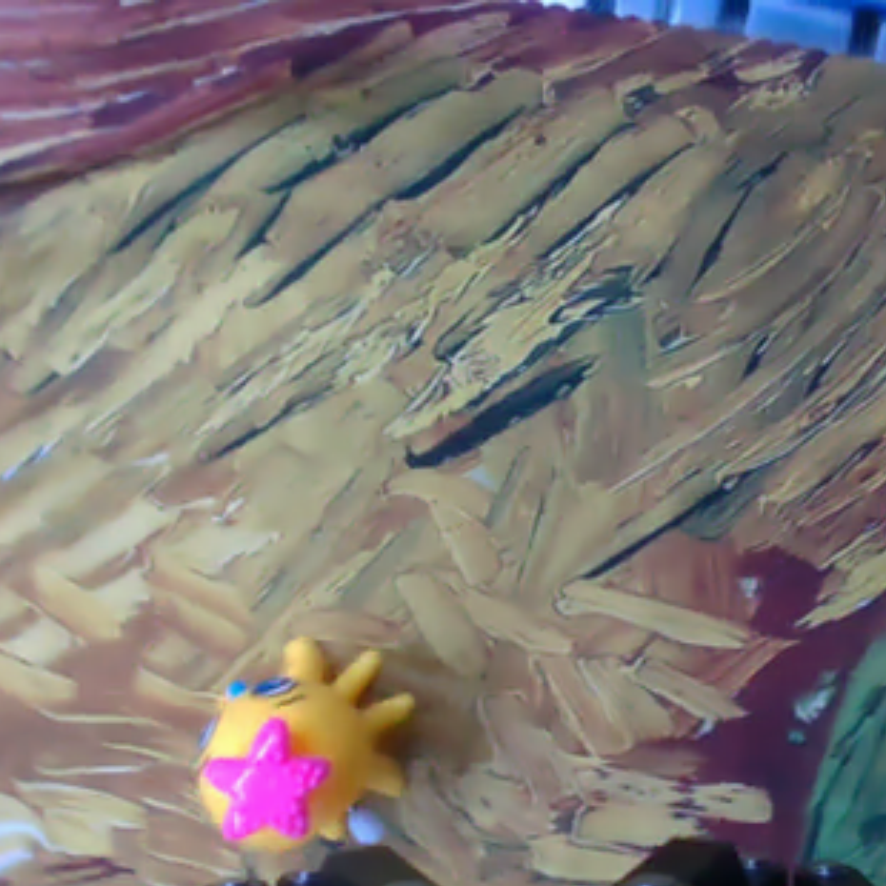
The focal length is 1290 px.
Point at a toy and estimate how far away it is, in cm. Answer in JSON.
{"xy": [292, 758], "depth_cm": 33.4}
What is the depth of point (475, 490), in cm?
39.2
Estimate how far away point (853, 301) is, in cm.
38.8
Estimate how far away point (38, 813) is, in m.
0.396
